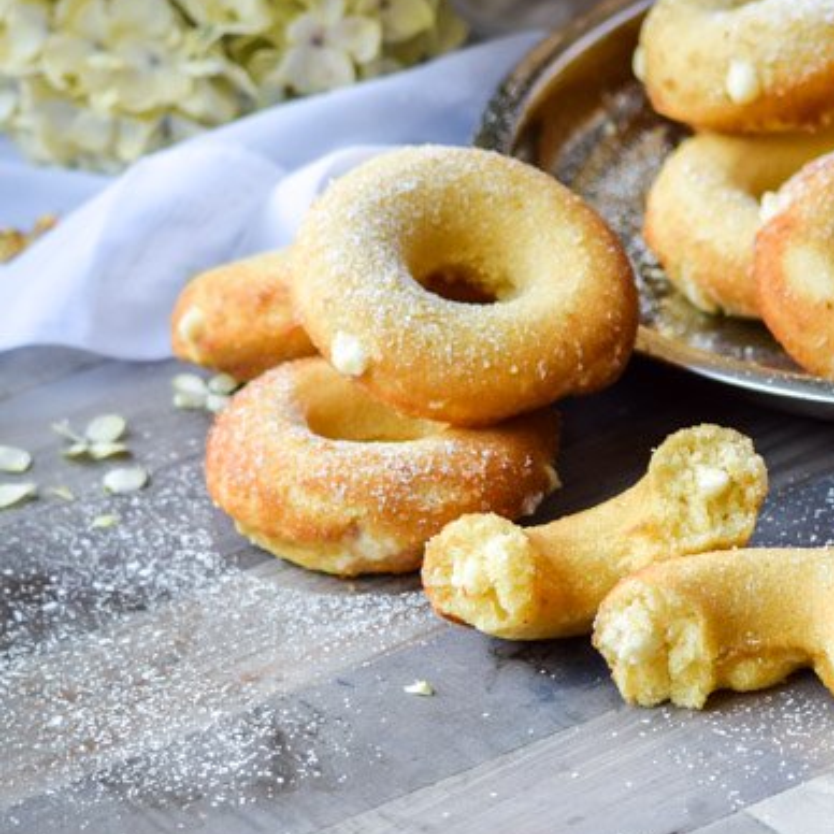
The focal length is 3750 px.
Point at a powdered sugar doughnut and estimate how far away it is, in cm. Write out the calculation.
Position in the image: (362, 471)
Edge pixels: (205, 463), (555, 480)
Apparent size = sqrt((555 - 205)^2 + (480 - 463)^2) = 350 px
Real size ≈ 7.2 cm
Distance = focal length * real size / apparent size = 3750 * 7.2 / 350 = 77.1 cm
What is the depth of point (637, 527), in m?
0.76
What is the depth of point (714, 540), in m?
0.76
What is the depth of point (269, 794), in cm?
71.7
